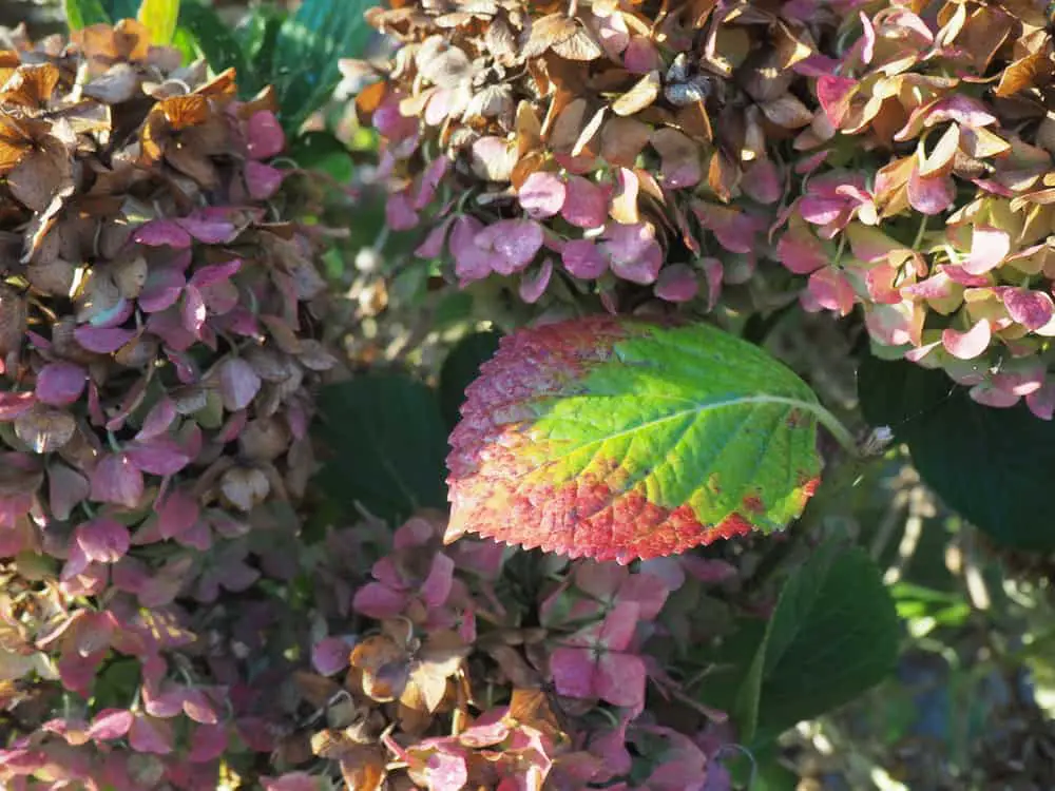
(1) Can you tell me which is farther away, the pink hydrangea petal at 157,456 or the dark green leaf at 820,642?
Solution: The dark green leaf.
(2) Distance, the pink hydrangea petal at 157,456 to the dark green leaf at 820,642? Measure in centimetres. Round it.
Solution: ~22 centimetres.
